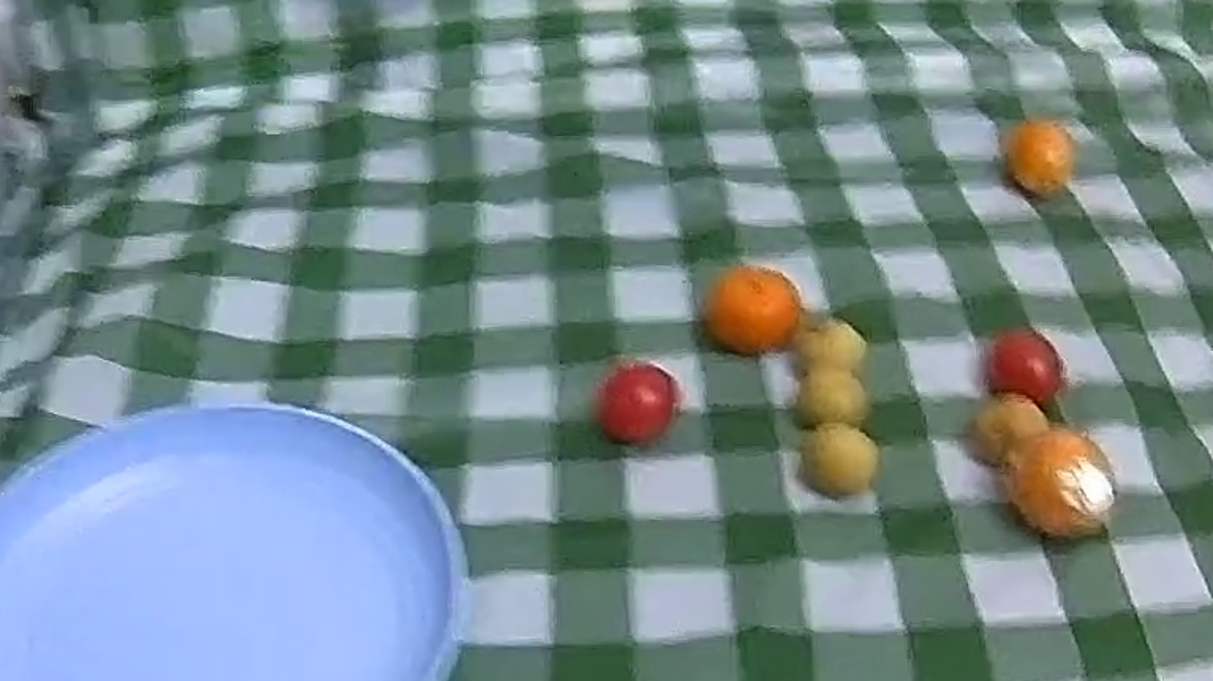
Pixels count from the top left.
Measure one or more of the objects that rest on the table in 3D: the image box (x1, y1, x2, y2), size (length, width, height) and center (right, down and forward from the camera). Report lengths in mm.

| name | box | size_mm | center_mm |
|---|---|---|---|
| orange fruit | [1006, 428, 1117, 539] | [38, 30, 26] | [168, 51, 411] |

